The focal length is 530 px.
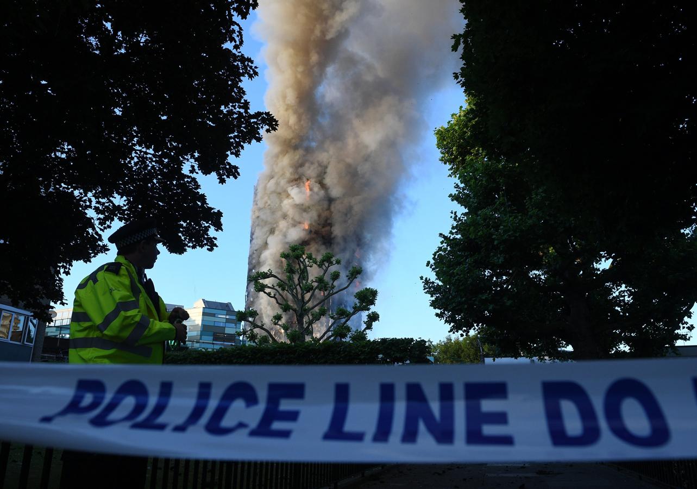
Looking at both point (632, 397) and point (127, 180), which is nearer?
point (632, 397)

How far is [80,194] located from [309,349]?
296 inches

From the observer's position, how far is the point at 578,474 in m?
10.8

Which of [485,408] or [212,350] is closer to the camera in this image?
[485,408]

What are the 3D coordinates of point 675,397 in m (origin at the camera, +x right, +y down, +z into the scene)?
(1.36, 0.64, 2.19)

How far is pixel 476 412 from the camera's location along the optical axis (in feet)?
7.56

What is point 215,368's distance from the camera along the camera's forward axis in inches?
104

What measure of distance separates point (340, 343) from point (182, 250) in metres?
5.32

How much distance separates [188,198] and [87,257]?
3044 millimetres

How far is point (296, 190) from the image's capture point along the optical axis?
64.4 m

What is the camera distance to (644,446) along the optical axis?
6.91 ft

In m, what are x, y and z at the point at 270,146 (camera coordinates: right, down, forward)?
(-9.90, -12.34, 66.69)

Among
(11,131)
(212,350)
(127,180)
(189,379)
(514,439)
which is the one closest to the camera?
(514,439)

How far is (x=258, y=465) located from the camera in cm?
630

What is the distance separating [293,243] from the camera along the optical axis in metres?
62.0

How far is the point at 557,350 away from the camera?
2597 cm

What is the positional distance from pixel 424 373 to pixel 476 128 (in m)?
8.61

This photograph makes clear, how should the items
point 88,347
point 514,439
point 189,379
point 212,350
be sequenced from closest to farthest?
point 514,439 < point 189,379 < point 88,347 < point 212,350

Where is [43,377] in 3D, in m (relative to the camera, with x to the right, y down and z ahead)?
(-1.58, 0.69, 2.73)

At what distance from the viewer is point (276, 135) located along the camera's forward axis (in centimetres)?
6625

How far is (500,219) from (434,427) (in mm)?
17975

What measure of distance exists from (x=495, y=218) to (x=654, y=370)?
17851 millimetres

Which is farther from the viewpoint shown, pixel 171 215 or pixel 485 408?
pixel 171 215
